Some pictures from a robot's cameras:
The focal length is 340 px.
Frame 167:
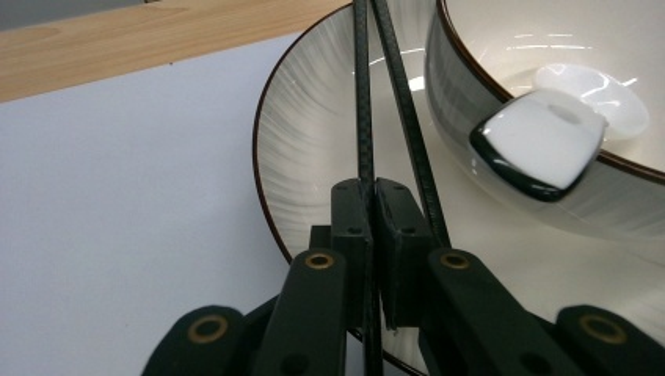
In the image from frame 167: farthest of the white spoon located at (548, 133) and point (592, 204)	point (592, 204)
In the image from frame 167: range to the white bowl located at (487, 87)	78 millimetres
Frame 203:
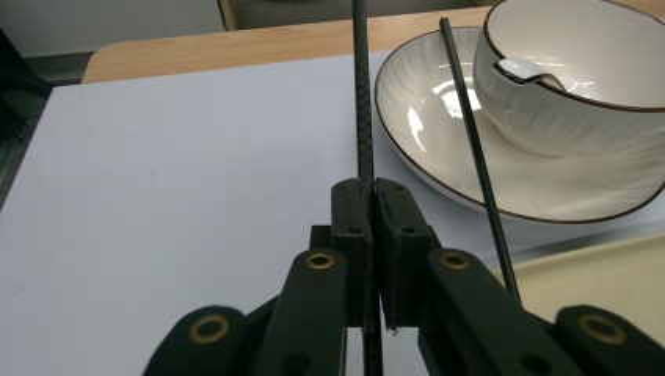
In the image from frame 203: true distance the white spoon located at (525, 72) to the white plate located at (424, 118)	97 millimetres
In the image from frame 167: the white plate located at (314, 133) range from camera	145 millimetres
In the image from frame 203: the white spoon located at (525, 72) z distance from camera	148 millimetres
